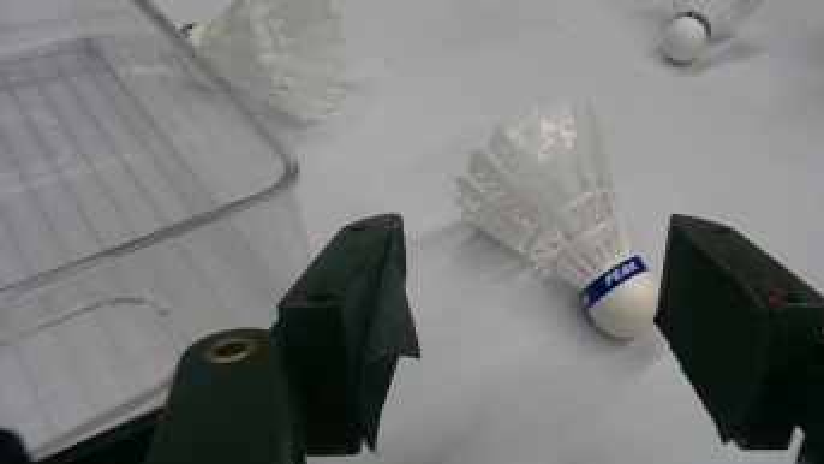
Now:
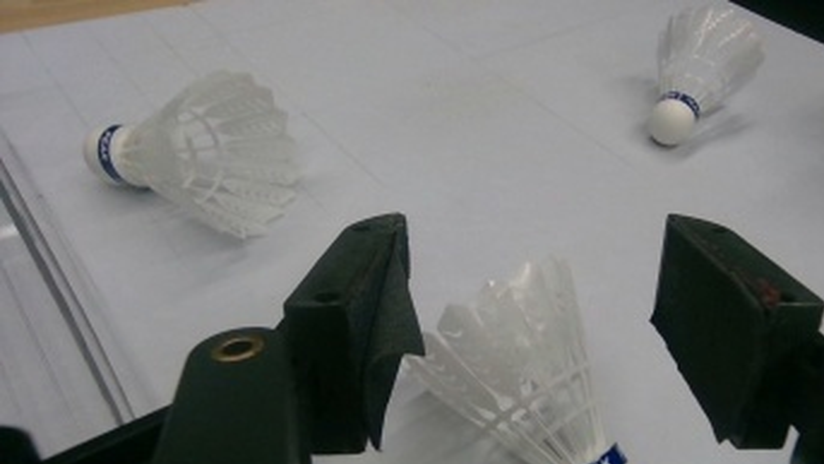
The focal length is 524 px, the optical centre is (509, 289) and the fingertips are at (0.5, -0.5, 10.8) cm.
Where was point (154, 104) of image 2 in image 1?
[223, 3]
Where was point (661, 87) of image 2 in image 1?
[675, 10]
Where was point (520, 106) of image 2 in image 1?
[543, 31]
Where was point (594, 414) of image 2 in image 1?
[620, 230]
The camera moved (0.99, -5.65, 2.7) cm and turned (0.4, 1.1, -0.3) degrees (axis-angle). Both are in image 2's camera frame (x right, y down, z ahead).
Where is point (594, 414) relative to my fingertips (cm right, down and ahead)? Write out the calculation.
Same point in image 1: (620, 230)
Lens distortion: small
Corrected for the turn = (620, 230) rotated by (-0.4, -1.1, 0.3) degrees = (610, 234)
Parallax in y = 234 − 414 = -180 px
Pixels from centre = 234 − 289 = -55 px
Depth = (focal length × move down − pixels from centre × move ahead) ÷ parallax = (524 × (-5.65) − (-55) × 2.7) ÷ (-180) = (-2960.6 − (-148.5)) ÷ (-180) = -2812.1 ÷ (-180) = 15.6 cm
Right of the camera = (x − centre x) × depth ÷ focal length = (594 − 509) × 15.6 ÷ 524 = 2.5 cm
Down from the camera = (y − centre y) × depth ÷ focal length = (414 − 289) × 15.6 ÷ 524 = 3.7 cm
From the fingertips = (right, down, depth) − fingertips = (2.5, 3.7, 15.6) − (0.5, -0.5, 10.8) = (2.0, 4.2, 4.8) cm
Between the fingers? no
